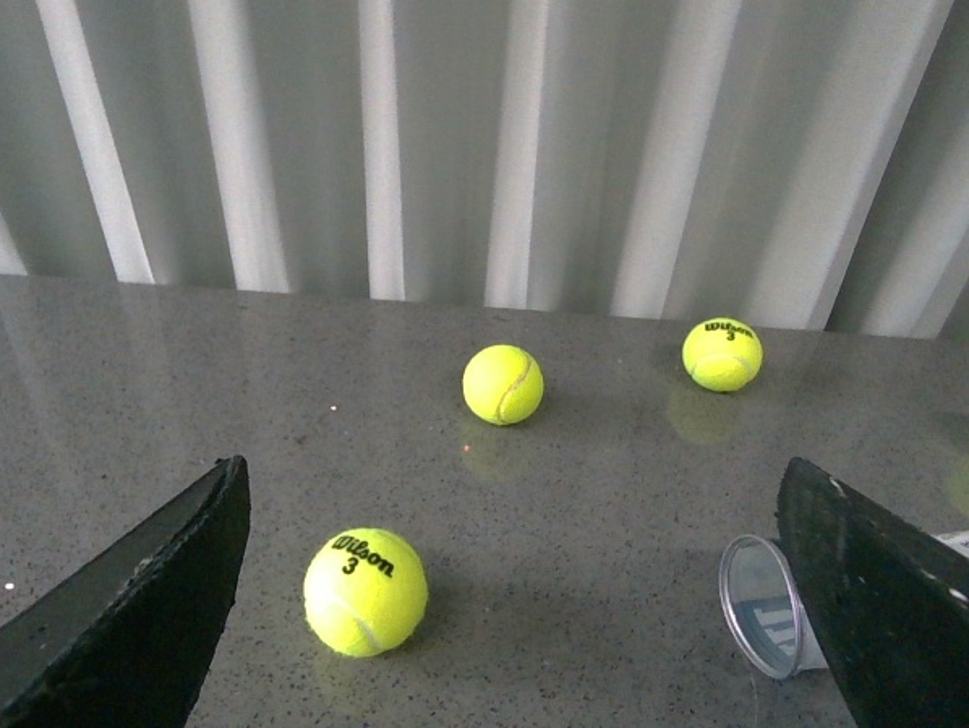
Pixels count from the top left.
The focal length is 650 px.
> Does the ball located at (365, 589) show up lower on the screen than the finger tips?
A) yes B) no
A)
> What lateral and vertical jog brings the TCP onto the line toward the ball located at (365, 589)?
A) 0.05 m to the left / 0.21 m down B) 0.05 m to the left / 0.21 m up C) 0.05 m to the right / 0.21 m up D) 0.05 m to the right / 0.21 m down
A)
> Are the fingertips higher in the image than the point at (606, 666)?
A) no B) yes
B)
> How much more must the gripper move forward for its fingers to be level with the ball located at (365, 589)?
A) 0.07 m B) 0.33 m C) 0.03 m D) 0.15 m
D)
